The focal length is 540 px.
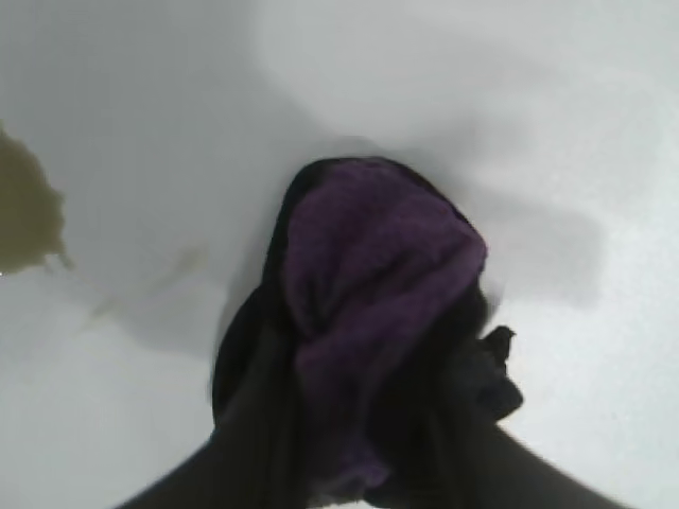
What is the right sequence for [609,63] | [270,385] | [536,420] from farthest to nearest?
[536,420] → [609,63] → [270,385]

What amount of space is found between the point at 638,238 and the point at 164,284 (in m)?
0.117

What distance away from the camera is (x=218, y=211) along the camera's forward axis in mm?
134

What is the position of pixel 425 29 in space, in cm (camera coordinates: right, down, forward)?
(1.8, -4.6, 11.8)

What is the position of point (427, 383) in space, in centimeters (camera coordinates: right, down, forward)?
(1.5, 2.6, 10.0)

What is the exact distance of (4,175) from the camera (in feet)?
0.448

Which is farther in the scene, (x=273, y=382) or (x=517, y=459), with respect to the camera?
(x=273, y=382)

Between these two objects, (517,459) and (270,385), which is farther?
(270,385)

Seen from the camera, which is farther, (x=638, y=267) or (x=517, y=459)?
(x=638, y=267)

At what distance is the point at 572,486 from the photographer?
0.068 meters

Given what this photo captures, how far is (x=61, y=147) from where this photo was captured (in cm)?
13.3

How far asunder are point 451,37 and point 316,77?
0.031 m

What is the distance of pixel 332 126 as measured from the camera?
0.125m

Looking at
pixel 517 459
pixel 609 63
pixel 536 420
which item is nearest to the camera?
pixel 517 459

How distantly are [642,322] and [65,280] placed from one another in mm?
147

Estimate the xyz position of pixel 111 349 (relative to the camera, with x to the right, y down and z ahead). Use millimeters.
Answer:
(-63, 29, 149)

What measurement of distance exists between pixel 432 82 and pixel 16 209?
0.354 feet

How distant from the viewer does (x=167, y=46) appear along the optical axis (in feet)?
0.404

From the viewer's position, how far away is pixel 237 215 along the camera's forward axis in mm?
134

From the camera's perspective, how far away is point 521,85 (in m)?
0.121

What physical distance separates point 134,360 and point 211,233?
44mm

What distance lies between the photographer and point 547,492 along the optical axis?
0.065m

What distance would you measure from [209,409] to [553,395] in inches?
3.62
